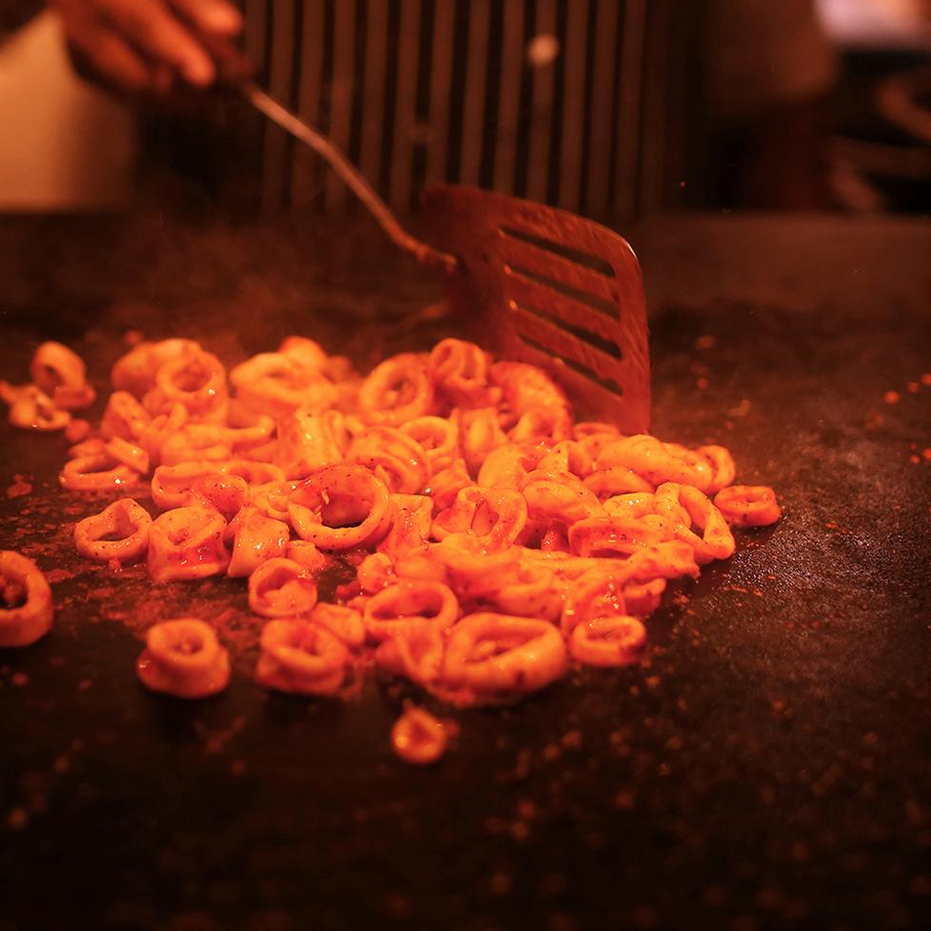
Camera-to-spatula handle range?

109 cm

Does the point at column 698, row 354 appear deeper in the image than the squid ring @ column 502, row 656?

yes

For the black and white striped apron @ column 455, row 18 and the metal spatula, which is farther from the camera?

the black and white striped apron

Camera-wise, the point at column 708, row 357 or the point at column 415, row 39, which is closer?

the point at column 708, row 357

What's the depth of the point at column 340, row 563 in this frame?

89 cm

